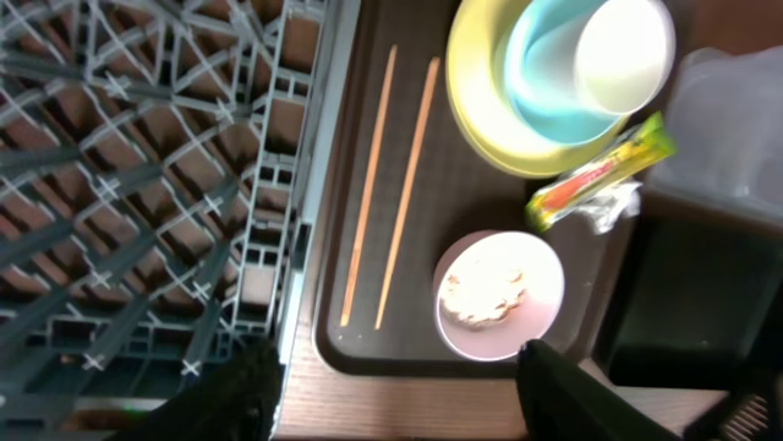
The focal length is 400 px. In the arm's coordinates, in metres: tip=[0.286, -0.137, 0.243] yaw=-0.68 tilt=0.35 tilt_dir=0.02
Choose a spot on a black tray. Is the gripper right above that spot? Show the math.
Black tray: at (469, 197)
Spot straight below the gripper: (312, 194)
Offset right in the picture ≈ 0.139 m
Offset up in the picture ≈ -0.007 m
Picture right, in the arm's axes = (cos(yaw), sin(yaw)) = (cos(-0.68), sin(-0.68)) = (0.778, -0.629)
Picture up, in the arm's axes = (-sin(yaw), cos(yaw)) = (0.629, 0.778)
Move = offset right · picture right + offset up · picture up = 0.139 · (0.778, -0.629) + (-0.007) · (0.629, 0.778) = (0.104, -0.093) m
Goal = tip + move = (0.286, -0.137) + (0.104, -0.093) = (0.390, -0.230) m
Length of the move = √(0.104² + (-0.093)²) = 0.140 m
Lined up (within 0.02 m)? 0.140 ≥ 0.02, so no
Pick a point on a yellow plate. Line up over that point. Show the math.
Yellow plate: at (515, 148)
Spot straight below the gripper: (312, 194)
Offset right in the picture ≈ 0.178 m
Offset up in the picture ≈ 0.037 m
Picture right, in the arm's axes = (cos(yaw), sin(yaw)) = (cos(-0.68), sin(-0.68)) = (0.778, -0.629)
Picture up, in the arm's axes = (-sin(yaw), cos(yaw)) = (0.629, 0.778)
Move = offset right · picture right + offset up · picture up = 0.178 · (0.778, -0.629) + 0.037 · (0.629, 0.778) = (0.162, -0.083) m
Goal = tip + move = (0.286, -0.137) + (0.162, -0.083) = (0.448, -0.220) m
Length of the move = √(0.162² + (-0.083)²) = 0.182 m
Lined up to begin with (within 0.02 m)? 0.182 ≥ 0.02, so no
